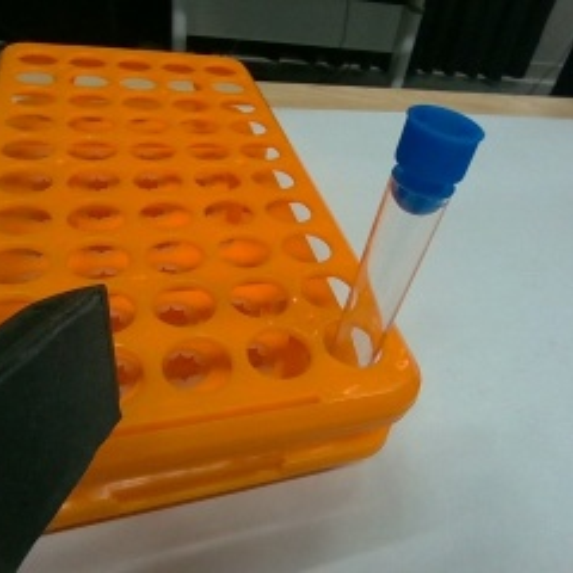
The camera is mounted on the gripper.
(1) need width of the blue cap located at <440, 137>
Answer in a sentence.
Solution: It measures about 0.014 m.
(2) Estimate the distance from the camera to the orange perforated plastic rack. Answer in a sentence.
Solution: That's 0.201 m.
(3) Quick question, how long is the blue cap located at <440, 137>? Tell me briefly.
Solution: close to 0.023 m
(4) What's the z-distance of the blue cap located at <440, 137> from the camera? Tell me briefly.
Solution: 0.103 m, roughly.
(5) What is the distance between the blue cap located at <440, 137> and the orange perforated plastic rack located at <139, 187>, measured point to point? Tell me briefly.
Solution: Close to 0.136 m.
